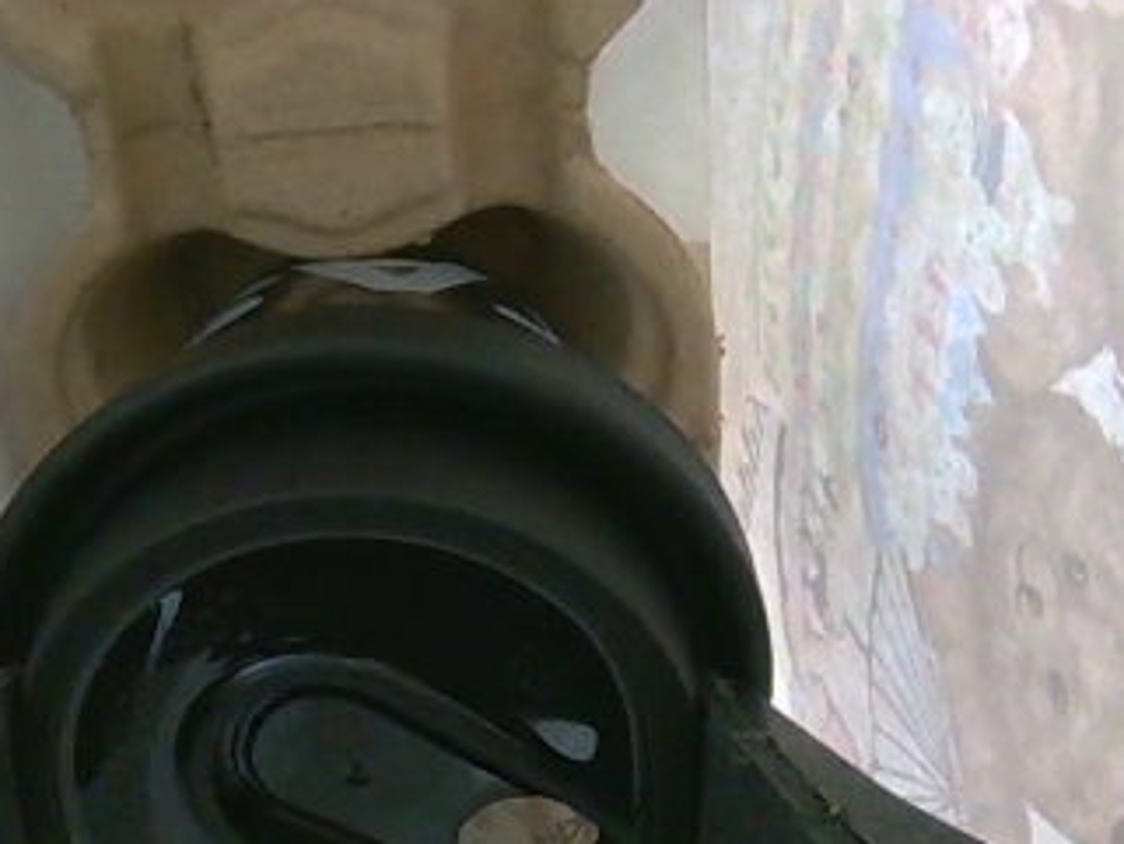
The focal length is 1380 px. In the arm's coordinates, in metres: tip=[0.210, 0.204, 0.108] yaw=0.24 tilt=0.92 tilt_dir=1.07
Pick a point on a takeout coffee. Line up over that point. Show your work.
Takeout coffee: at (376, 705)
Going straight down, the gripper lands at: (352, 709)
Offset right in the image ≈ -0.008 m
Offset up in the image ≈ 0.006 m
Image right, in the arm's axes = (cos(yaw), sin(yaw)) = (cos(0.24), sin(0.24)) = (0.971, 0.238)
Image up, in the arm's axes = (-sin(yaw), cos(yaw)) = (-0.238, 0.971)
Move = offset right * image right + offset up * image up = -0.008 * (0.971, 0.238) + 0.006 * (-0.238, 0.971) = (-0.009, 0.004) m
New position = tip + move = (0.210, 0.204) + (-0.009, 0.004) = (0.201, 0.208) m
Length of the move = sqrt((-0.009)^2 + 0.004^2) = 0.010 m
Lined up already (within 0.02 m)? 0.010 < 0.02, so yes
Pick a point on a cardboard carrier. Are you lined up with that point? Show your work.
Cardboard carrier: at (274, 22)
Going straight down, the gripper lands at: (352, 709)
Offset right in the image ≈ 0.017 m, after correcting for the viewing angle (in raw pixels, the point is left of the landing spot)
Offset up in the image ≈ 0.074 m
Image right, in the arm's axes = (cos(yaw), sin(yaw)) = (cos(0.24), sin(0.24)) = (0.971, 0.238)
Image up, in the arm's axes = (-sin(yaw), cos(yaw)) = (-0.238, 0.971)
Move = offset right * image right + offset up * image up = 0.017 * (0.971, 0.238) + 0.074 * (-0.238, 0.971) = (-0.001, 0.076) m
New position = tip + move = (0.210, 0.204) + (-0.001, 0.076) = (0.209, 0.280) m
Length of the move = sqrt((-0.001)^2 + 0.076^2) = 0.076 m
Lined up (within 0.02 m)? 0.076 >= 0.02, so no
